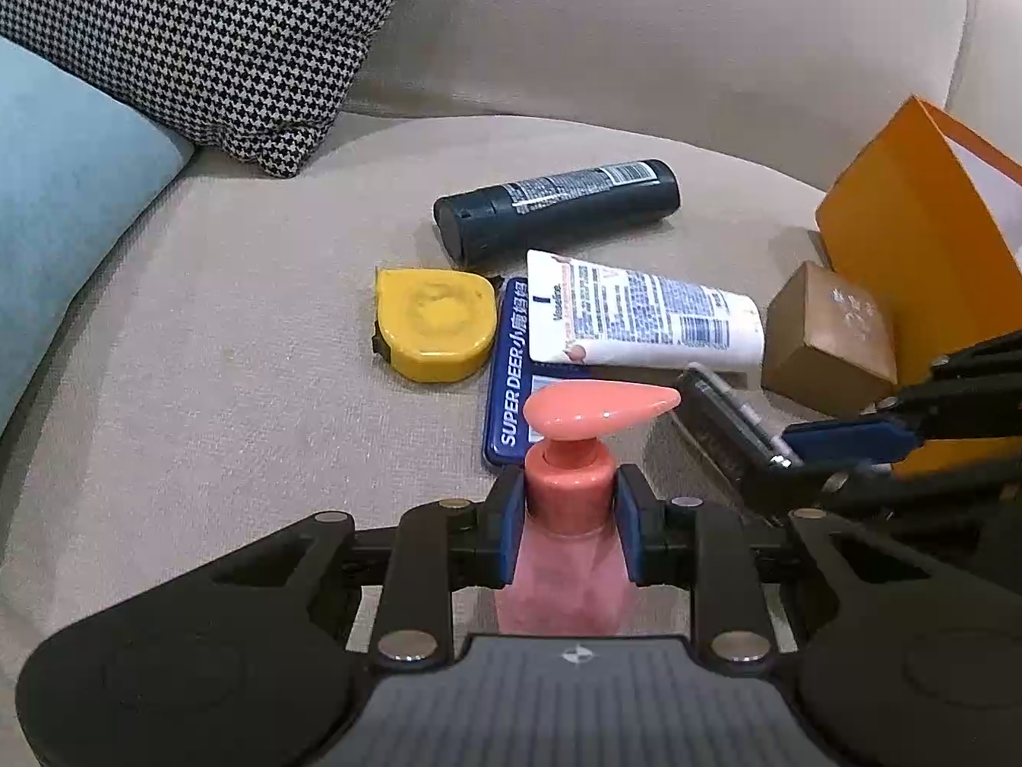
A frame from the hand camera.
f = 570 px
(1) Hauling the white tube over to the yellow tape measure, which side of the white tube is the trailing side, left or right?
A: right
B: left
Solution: A
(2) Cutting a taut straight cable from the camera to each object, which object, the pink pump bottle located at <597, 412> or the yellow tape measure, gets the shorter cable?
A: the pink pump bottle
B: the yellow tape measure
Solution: A
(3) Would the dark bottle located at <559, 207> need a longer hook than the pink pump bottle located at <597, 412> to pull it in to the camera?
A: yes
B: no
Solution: A
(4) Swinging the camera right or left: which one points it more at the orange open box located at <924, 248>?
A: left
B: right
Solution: B
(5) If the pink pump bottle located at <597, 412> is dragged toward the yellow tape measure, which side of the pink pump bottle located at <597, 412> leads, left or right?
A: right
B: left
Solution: B
